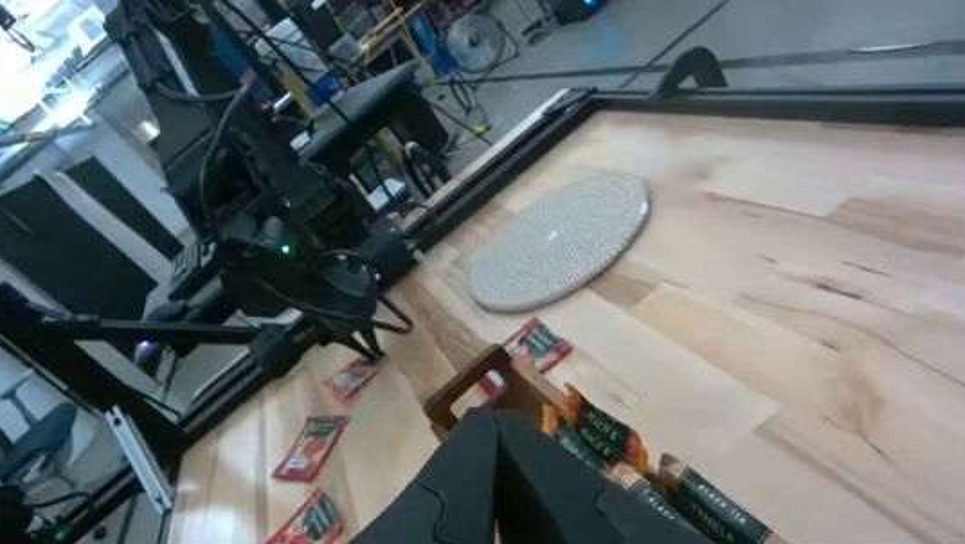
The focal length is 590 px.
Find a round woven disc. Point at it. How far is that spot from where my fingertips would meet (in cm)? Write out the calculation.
Where the fingertips would meet: pixel (493, 427), depth ≈ 10.9 cm
Round woven disc: pixel (564, 240), depth ≈ 56.0 cm
Ahead = object depth − fingertip depth = 56.0 − 10.9 = 45.1 cm
Right of the fingertips ≈ 11.1 cm
Down from the fingertips ≈ -10.2 cm
Total distance = √(ahead² + right² + down²) = √(45.1² + 11.1² + (-10.2)²) = 47.6 cm
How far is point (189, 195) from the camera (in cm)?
48.0
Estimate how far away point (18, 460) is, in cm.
295.9
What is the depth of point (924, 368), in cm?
28.1
